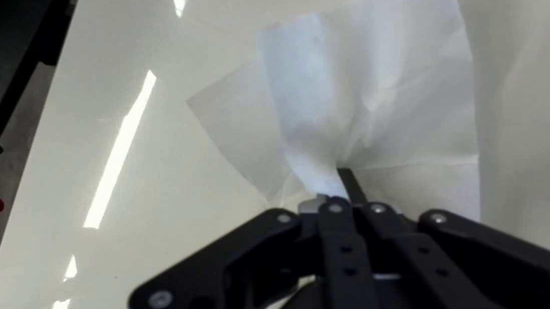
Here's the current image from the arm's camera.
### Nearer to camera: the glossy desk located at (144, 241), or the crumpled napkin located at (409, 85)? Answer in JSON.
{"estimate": "crumpled napkin"}

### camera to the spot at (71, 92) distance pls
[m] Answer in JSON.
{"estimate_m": 0.204}

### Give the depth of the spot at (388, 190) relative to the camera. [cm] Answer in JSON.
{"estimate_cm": 17.3}

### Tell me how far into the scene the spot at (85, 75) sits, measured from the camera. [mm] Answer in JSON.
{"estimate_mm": 201}

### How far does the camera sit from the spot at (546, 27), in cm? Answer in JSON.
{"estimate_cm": 15.3}

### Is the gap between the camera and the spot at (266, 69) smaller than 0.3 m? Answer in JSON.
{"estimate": true}

